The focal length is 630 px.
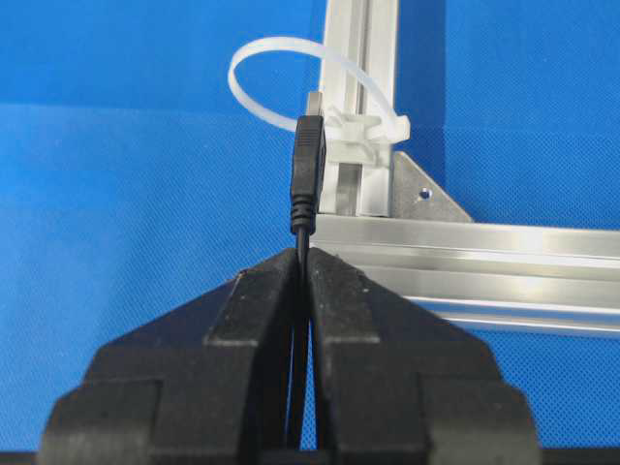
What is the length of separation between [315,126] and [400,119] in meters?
0.06

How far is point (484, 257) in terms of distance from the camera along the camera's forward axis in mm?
210

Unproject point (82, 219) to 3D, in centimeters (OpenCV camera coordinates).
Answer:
(-9.0, -0.9, 25.3)

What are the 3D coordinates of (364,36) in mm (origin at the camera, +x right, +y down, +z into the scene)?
(24, -83, 254)

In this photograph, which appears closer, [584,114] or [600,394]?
[600,394]

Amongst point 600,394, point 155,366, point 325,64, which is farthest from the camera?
point 325,64

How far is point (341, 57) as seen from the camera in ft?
0.61

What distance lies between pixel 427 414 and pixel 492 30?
0.819ft

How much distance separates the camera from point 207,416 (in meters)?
0.07

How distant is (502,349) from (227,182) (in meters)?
0.12

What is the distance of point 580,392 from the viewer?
210 mm

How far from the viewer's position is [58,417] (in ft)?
0.22

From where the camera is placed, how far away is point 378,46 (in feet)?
0.81

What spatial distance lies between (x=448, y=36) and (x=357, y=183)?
0.10m

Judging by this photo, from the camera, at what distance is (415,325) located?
9.0 centimetres

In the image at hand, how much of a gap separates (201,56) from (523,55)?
0.14m

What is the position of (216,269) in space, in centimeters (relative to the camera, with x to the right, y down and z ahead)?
(-3.4, 1.1, 24.0)

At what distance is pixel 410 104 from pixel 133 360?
0.700ft

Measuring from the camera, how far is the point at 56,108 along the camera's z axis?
0.28m

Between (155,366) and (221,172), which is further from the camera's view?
(221,172)

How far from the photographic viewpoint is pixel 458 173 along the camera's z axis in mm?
251

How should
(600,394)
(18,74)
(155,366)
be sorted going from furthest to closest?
(18,74), (600,394), (155,366)
